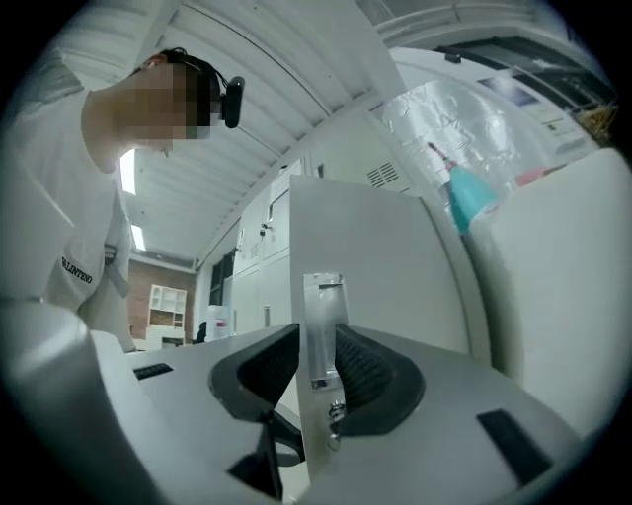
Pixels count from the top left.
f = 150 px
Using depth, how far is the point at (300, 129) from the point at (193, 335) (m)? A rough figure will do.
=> 5.2 m.
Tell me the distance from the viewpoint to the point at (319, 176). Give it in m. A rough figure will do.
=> 0.5 m.
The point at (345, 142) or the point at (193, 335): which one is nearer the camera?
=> The point at (345, 142).
